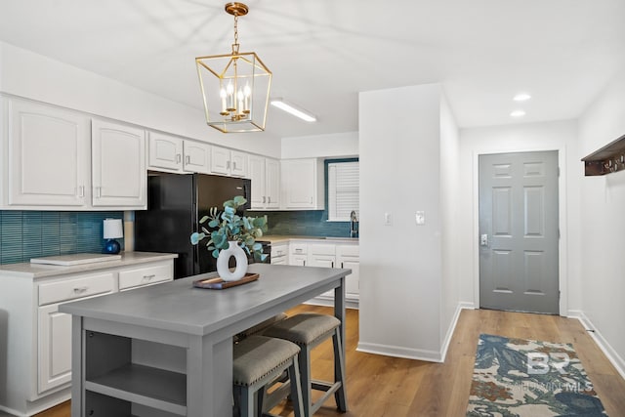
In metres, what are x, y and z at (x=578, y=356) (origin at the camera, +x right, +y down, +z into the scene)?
(2.29, 1.28, 3.59)

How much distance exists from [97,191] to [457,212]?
12.9ft

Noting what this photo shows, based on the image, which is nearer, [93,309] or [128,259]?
[93,309]

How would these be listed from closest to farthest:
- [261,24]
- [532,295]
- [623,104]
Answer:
1. [261,24]
2. [623,104]
3. [532,295]

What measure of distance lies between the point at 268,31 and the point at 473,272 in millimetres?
4113

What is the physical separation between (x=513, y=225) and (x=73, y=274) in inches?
188

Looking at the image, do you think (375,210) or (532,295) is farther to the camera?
(532,295)

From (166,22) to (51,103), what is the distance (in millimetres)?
1202

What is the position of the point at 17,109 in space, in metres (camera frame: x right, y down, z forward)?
(-1.98, -0.66, 2.79)

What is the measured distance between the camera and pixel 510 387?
2.99 metres

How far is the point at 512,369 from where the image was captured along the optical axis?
3.32 meters

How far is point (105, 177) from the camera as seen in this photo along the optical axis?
3.39 meters

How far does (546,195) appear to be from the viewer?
199 inches

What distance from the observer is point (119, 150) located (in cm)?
352

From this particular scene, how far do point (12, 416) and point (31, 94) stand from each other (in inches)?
84.1

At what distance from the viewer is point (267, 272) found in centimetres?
264

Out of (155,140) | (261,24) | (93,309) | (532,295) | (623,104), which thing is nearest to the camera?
(93,309)

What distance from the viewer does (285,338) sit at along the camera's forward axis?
2.33 meters

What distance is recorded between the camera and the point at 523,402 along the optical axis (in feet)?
9.02

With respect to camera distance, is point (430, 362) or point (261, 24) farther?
point (430, 362)

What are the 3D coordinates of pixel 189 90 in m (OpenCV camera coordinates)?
(-1.11, -1.07, 3.77)

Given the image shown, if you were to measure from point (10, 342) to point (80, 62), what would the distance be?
2.01m

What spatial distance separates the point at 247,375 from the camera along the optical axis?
1.76 metres
